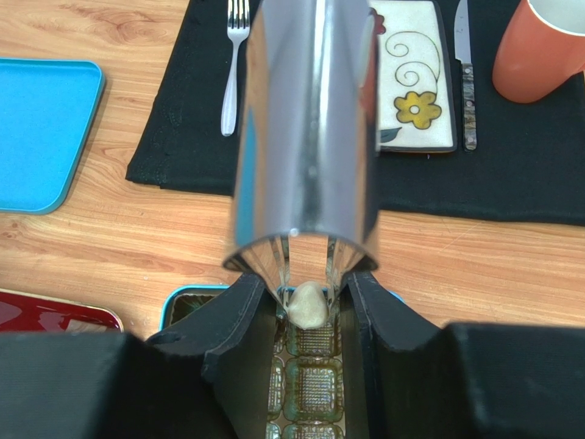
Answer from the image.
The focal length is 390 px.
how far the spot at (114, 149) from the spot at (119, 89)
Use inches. 3.1
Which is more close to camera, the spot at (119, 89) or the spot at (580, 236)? spot at (580, 236)
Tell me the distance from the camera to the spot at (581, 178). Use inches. 14.4
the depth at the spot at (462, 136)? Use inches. 15.4
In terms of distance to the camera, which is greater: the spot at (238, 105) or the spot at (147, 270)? spot at (238, 105)
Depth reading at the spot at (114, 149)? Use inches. 16.3
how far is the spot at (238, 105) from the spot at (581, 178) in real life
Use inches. 13.8
